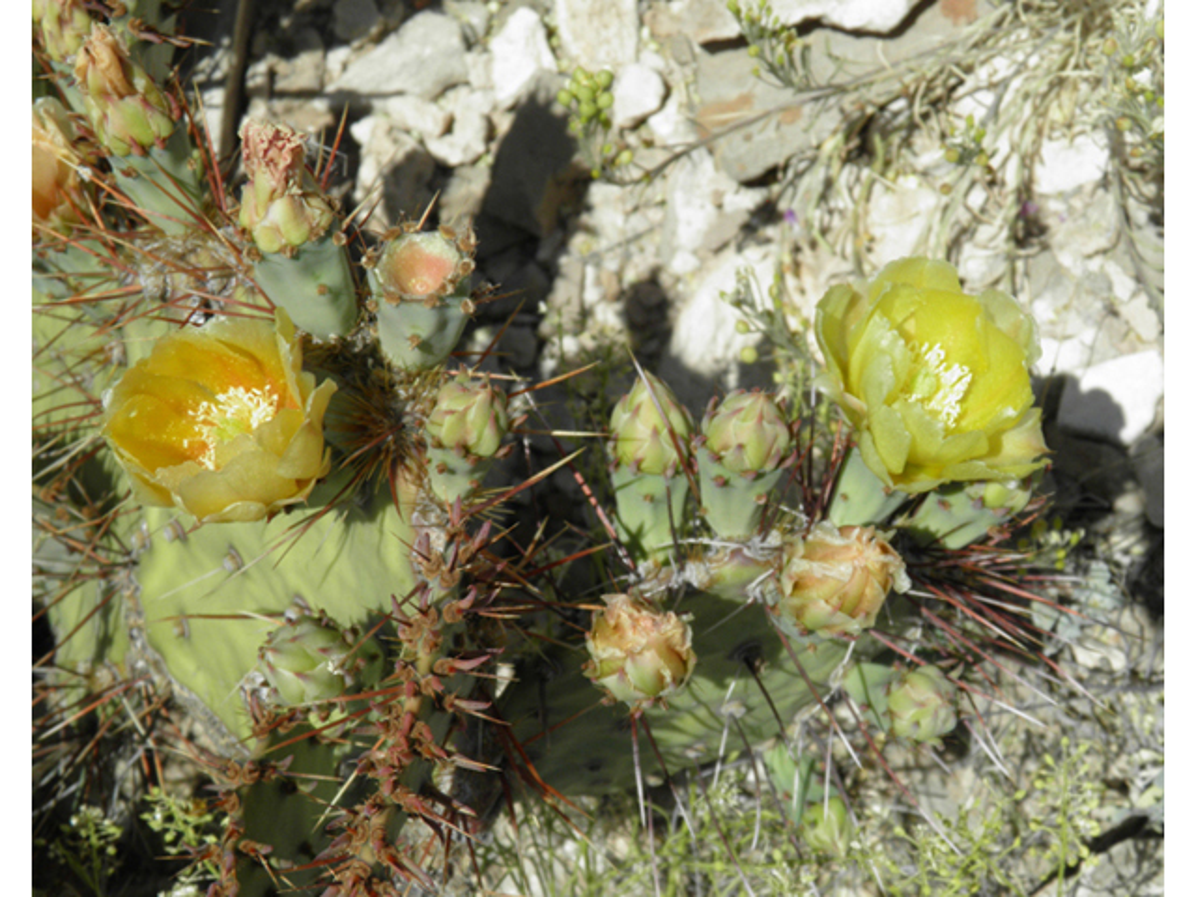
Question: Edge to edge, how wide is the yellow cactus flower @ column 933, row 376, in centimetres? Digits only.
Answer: 7.8

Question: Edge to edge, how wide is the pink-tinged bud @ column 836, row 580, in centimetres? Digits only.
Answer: 3.9

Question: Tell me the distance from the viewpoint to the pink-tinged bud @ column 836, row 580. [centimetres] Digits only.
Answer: 38.2

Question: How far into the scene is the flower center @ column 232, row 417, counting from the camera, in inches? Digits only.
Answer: 16.0

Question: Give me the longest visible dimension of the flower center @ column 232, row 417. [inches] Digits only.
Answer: 1.2

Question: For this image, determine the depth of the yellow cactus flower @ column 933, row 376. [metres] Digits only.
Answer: 0.418

